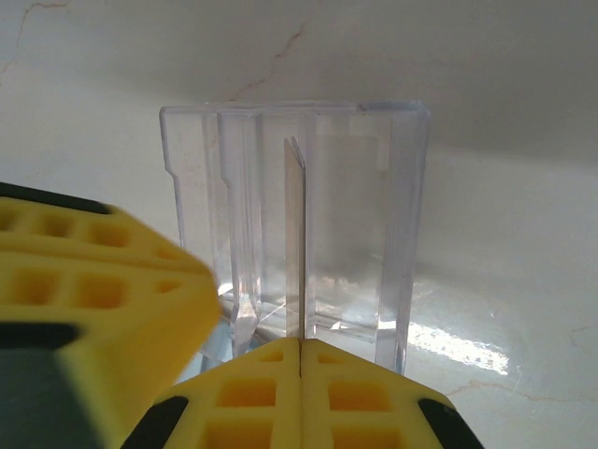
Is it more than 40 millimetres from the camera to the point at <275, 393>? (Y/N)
Y.
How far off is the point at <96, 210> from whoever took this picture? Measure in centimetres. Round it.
About 10 centimetres from the camera.
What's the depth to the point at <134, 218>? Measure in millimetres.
I'd say 102 millimetres.
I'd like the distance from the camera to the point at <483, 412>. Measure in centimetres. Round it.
Around 16 centimetres.
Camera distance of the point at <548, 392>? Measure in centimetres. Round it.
Maybe 14 centimetres.
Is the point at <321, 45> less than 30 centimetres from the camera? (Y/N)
Y.
